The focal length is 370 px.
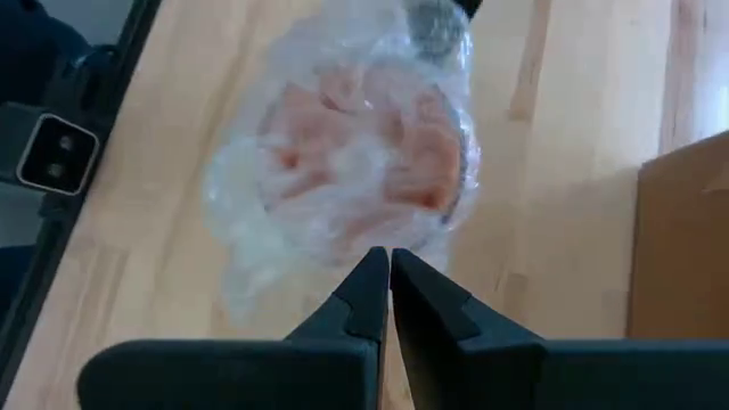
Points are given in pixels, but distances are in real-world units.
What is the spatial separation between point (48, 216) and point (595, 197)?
36.7cm

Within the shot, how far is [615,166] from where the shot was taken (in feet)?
0.837

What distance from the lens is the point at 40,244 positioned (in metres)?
0.241

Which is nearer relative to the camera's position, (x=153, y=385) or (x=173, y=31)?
(x=153, y=385)

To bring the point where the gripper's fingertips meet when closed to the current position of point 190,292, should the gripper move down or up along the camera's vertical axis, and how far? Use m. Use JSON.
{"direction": "down", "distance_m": 0.040}

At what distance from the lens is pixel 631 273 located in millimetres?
247

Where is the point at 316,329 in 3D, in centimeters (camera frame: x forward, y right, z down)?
(6.1, -0.8, 2.0)

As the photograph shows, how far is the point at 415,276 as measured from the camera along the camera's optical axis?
0.085m

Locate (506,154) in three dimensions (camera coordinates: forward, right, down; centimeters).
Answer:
(25.7, 9.9, -3.6)

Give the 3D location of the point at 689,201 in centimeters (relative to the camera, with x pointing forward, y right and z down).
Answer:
(23.4, 20.9, -0.3)

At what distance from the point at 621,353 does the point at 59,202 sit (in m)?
0.305

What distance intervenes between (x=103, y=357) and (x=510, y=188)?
0.254 m

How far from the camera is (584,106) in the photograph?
0.260m

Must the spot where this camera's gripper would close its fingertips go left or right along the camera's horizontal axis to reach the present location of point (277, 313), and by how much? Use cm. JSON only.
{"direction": "left", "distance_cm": 6.8}

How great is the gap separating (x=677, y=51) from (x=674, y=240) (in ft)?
0.455

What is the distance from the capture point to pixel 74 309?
246mm

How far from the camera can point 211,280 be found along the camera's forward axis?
249mm

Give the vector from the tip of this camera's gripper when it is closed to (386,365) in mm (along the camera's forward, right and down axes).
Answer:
(132, 4, 86)

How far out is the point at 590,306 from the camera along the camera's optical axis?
0.801ft

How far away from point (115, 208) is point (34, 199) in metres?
0.044

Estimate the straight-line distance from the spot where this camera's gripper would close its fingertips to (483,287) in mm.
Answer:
158

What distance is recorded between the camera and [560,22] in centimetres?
26.7

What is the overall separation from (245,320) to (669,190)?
0.299m

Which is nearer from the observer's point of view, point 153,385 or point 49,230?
point 153,385
